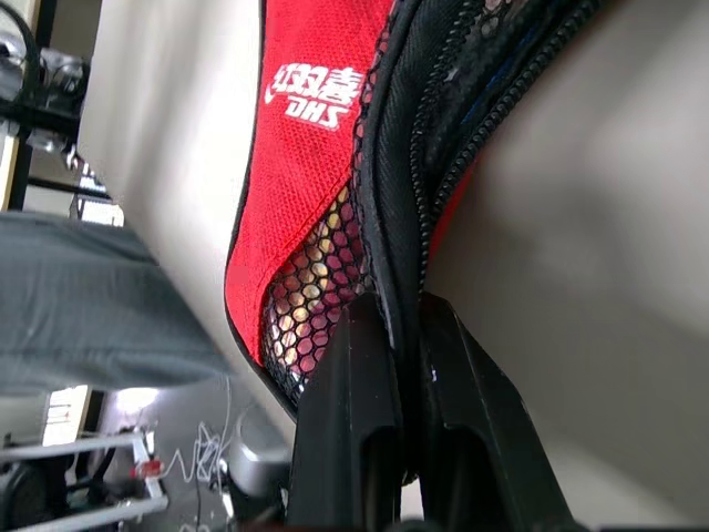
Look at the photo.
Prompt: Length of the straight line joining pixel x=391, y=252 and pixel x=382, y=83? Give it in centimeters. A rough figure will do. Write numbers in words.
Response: three centimetres

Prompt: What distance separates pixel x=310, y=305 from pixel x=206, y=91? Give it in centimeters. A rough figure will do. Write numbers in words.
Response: twenty centimetres

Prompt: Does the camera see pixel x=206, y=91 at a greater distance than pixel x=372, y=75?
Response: yes

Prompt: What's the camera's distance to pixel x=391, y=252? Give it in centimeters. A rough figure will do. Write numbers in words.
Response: eight centimetres

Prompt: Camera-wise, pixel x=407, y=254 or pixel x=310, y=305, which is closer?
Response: pixel x=407, y=254

